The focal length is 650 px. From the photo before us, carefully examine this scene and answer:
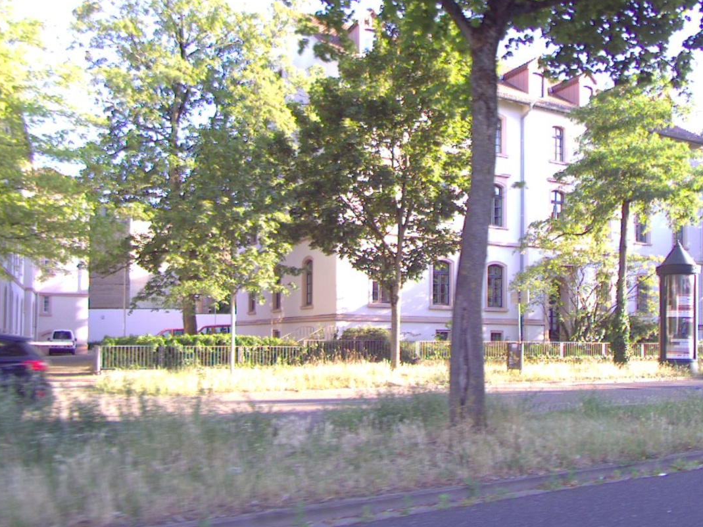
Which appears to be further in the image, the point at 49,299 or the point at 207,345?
the point at 49,299

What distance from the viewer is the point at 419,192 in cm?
2005

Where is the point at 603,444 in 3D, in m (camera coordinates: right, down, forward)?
(2.66, 1.84, 6.69)

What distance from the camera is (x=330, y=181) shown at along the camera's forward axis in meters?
19.9

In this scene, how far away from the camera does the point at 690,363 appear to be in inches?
1058

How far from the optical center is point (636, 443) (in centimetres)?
684

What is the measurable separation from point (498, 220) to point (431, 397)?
2792 centimetres

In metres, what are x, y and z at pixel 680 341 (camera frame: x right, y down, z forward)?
(13.80, 3.15, 26.88)

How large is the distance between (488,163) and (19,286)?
44.6 m

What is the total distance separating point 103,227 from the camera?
20.7 metres

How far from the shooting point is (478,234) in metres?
7.06

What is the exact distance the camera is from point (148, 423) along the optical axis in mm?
6172

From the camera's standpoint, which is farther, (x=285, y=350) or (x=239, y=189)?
(x=285, y=350)

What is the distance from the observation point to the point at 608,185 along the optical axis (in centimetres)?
2230

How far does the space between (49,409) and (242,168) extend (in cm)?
1176

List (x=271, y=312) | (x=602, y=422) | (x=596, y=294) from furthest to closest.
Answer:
(x=271, y=312)
(x=596, y=294)
(x=602, y=422)

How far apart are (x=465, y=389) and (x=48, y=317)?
164 ft

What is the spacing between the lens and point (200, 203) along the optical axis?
16671mm

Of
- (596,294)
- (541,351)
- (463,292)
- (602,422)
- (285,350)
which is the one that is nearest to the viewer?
(463,292)

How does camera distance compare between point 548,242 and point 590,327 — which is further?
point 590,327

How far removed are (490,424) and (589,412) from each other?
2625mm

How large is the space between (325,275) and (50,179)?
13.9 meters

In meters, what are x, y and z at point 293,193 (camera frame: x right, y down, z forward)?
(-1.69, -1.94, 19.20)
